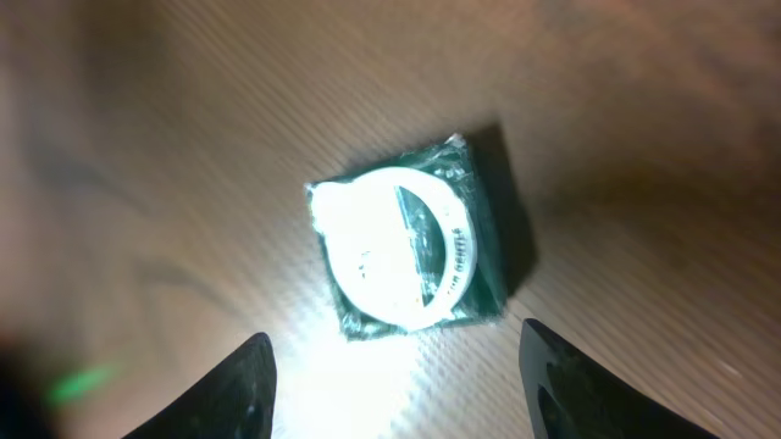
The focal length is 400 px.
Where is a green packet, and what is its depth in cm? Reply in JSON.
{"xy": [403, 221], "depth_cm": 13.2}
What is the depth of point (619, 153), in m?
0.131
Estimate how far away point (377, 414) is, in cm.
17.7
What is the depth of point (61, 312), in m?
0.253
